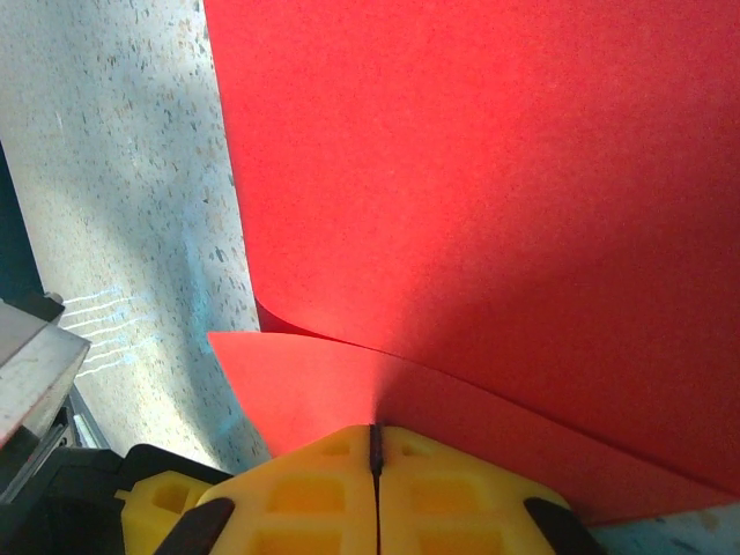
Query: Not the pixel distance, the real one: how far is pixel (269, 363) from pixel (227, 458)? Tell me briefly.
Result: Straight line: 7.6cm.
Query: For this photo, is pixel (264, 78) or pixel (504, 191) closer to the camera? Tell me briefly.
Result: The nearer one is pixel (504, 191).
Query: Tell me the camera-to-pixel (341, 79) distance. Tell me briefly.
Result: Its depth is about 7.8cm.
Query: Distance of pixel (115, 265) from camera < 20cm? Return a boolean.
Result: false
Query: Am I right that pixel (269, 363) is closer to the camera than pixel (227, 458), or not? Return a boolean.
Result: true
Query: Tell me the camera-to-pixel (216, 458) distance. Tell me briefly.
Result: It's about 18.8cm away.
